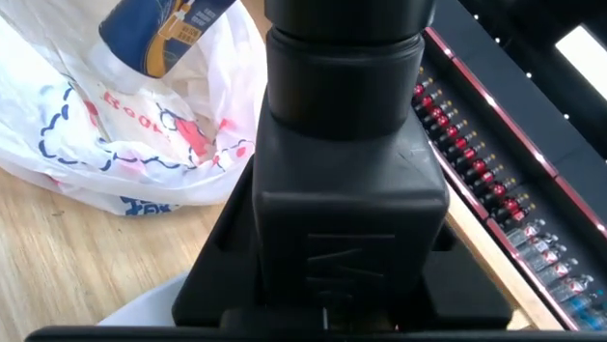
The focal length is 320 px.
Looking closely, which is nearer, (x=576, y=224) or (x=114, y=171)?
(x=114, y=171)

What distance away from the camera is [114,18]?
0.728 feet

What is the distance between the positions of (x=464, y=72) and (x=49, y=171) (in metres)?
1.799

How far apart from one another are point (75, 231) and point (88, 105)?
0.101 metres

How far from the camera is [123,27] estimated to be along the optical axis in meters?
0.222

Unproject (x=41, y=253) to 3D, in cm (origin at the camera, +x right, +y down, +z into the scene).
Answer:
(-11.2, 3.5, 13.3)

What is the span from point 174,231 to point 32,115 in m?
0.098

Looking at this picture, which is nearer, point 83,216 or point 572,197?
point 83,216

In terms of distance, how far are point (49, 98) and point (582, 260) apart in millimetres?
2018

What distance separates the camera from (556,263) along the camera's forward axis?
4.928 ft

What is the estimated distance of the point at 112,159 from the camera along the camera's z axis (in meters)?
0.149

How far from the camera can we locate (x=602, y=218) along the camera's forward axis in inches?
59.47

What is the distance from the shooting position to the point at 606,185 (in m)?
1.537

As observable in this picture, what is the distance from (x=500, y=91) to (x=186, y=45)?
1.832 m

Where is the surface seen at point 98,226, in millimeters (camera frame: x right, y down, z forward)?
(-106, 29, 162)

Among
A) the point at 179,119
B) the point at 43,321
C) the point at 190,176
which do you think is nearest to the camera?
the point at 43,321

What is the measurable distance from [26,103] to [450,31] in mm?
2007

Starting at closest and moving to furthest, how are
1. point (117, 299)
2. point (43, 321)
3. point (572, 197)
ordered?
point (43, 321), point (117, 299), point (572, 197)

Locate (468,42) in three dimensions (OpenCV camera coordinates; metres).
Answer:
(0.903, -0.707, 1.733)

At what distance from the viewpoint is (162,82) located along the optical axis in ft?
1.035

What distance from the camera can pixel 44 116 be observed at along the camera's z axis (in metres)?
0.145

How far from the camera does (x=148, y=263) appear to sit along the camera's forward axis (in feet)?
0.567

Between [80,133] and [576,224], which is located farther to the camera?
[576,224]
